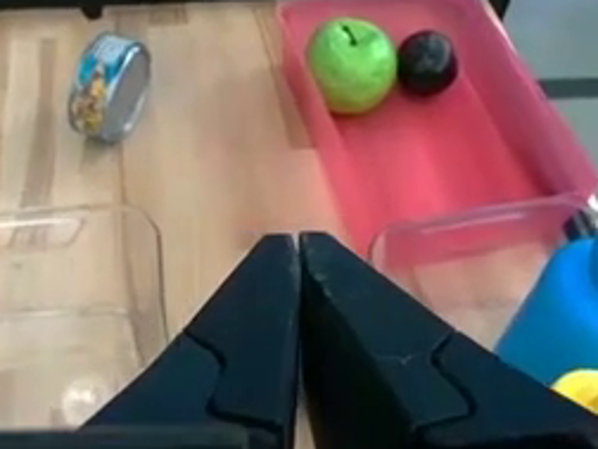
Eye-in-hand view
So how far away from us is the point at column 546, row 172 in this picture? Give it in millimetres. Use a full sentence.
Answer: Seen from the camera, the point at column 546, row 172 lies at a depth of 647mm.
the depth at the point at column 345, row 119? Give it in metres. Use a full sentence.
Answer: Looking through the camera, the point at column 345, row 119 is about 0.69m away.
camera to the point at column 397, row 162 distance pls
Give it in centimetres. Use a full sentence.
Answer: The camera is separated from the point at column 397, row 162 by 67cm.
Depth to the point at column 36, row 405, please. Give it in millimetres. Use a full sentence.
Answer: The point at column 36, row 405 sits 505mm from the camera.
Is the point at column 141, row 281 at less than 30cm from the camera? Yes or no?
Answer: No
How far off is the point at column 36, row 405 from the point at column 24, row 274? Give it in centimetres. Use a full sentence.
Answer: The point at column 36, row 405 lies at a distance from the point at column 24, row 274 of about 10cm.
